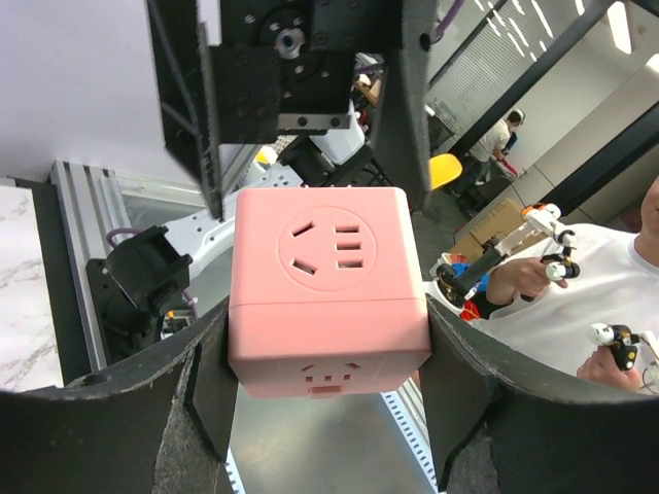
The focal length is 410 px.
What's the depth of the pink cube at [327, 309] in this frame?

11.6cm.

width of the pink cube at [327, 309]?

5.7cm.

